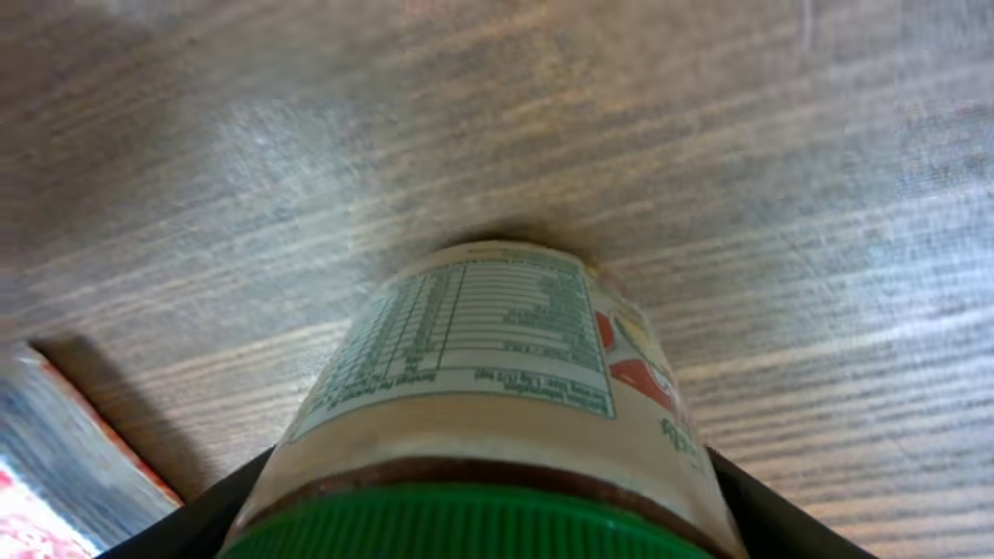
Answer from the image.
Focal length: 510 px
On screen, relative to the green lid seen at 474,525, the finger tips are higher.
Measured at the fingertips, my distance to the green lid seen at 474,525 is 46 mm.
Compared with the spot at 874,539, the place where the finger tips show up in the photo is higher.
